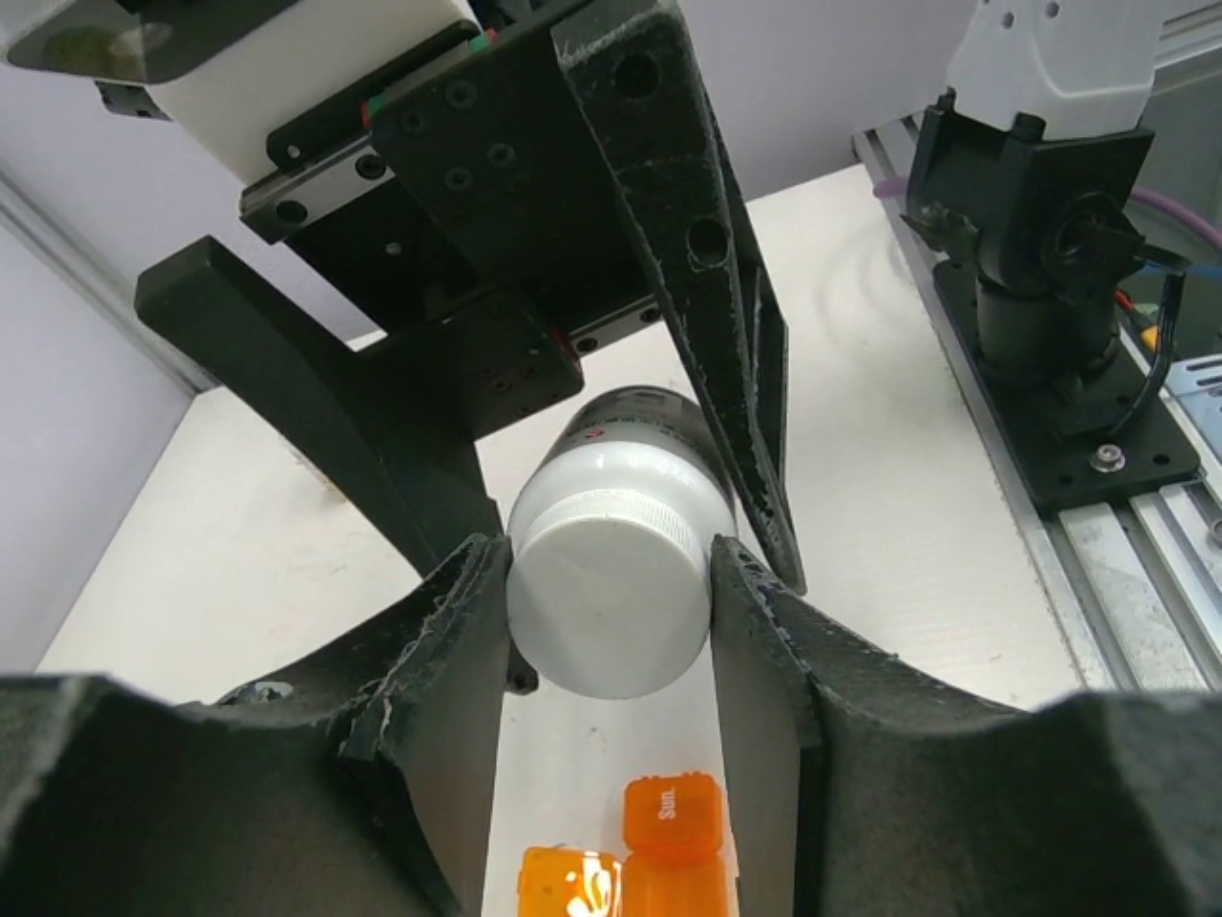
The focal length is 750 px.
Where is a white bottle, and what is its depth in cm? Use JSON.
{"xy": [621, 511], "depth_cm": 13.5}
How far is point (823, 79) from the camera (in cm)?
59.6
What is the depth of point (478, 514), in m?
0.20
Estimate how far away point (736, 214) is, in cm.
16.9
